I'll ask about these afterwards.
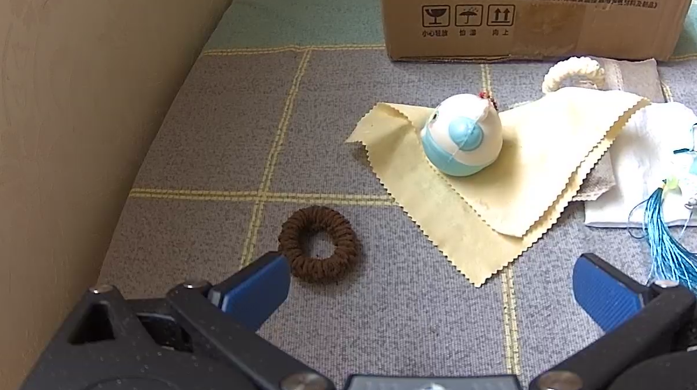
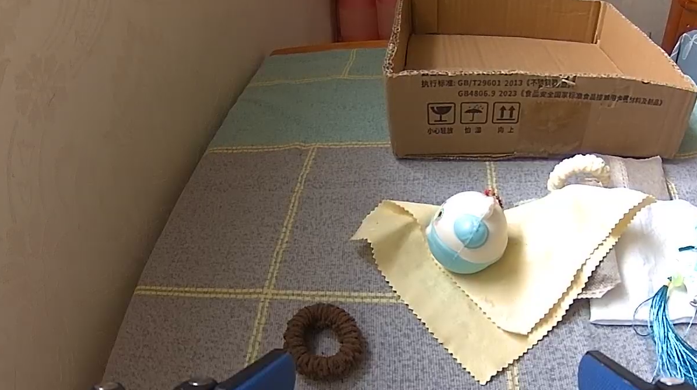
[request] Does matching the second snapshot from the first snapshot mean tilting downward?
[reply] No.
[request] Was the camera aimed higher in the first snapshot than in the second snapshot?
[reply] No.
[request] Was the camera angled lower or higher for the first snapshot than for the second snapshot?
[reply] Lower.
